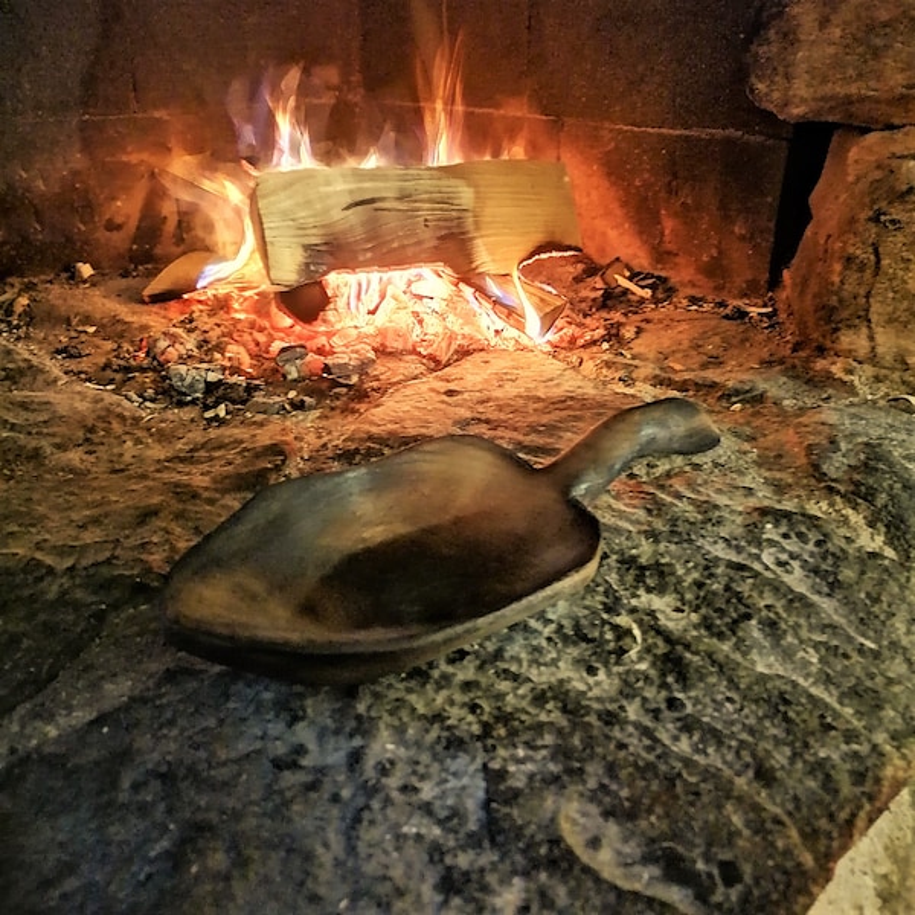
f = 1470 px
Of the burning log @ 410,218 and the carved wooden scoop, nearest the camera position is the carved wooden scoop.
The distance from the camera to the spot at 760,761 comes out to 29in.
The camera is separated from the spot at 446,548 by 31in.
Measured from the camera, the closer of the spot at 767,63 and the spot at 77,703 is the spot at 77,703.
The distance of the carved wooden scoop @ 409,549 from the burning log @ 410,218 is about 16in.
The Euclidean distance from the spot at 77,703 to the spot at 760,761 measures 14in.
